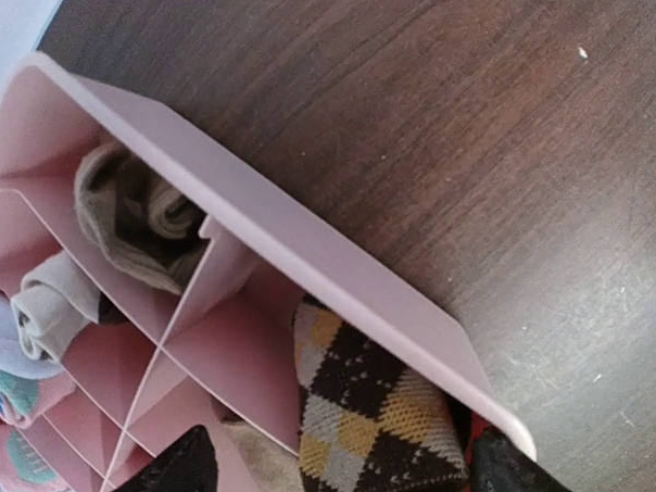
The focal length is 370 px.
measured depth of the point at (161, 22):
16.7 centimeters.
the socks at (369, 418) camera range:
9.4 centimeters.
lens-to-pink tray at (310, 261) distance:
8.6 centimeters.
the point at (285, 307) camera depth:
17.4 centimeters.
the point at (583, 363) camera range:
14.6 centimeters.
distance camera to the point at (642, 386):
13.8 centimeters.
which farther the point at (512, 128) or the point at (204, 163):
The point at (512, 128).
